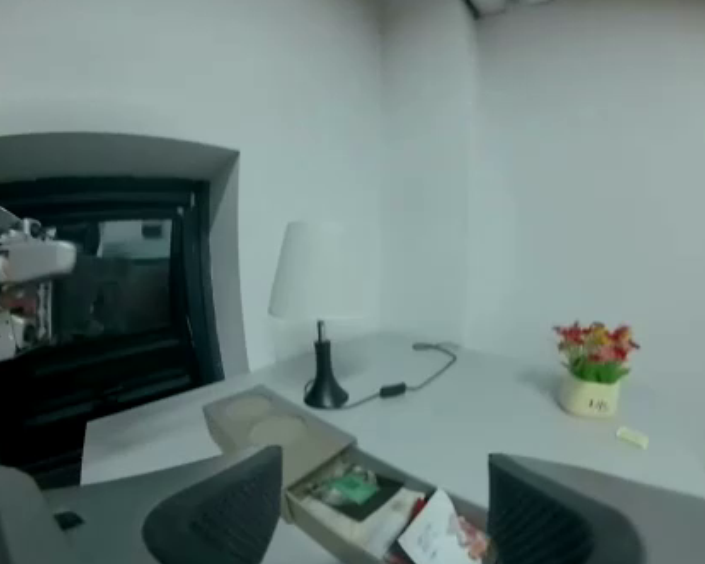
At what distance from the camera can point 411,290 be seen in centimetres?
99.1

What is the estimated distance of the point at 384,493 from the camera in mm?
216

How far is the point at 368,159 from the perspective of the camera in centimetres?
101.4

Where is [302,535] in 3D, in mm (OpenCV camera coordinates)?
(-62, 265, 192)

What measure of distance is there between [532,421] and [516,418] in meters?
0.03

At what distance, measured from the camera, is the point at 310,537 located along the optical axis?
189 mm

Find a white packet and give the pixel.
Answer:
(436, 546)

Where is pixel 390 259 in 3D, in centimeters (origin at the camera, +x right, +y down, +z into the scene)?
(15.7, -9.4, 106.2)

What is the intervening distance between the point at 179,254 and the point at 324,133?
635 millimetres

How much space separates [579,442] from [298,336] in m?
0.77

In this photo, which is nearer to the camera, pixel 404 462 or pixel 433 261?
pixel 404 462

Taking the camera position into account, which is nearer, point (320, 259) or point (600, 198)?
point (320, 259)

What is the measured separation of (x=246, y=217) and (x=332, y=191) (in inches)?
13.08

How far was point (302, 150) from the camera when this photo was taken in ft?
2.61

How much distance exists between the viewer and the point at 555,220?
690 mm

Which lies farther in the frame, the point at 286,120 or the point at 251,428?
the point at 286,120

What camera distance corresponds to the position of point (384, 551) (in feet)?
0.50

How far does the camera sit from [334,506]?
0.653 feet
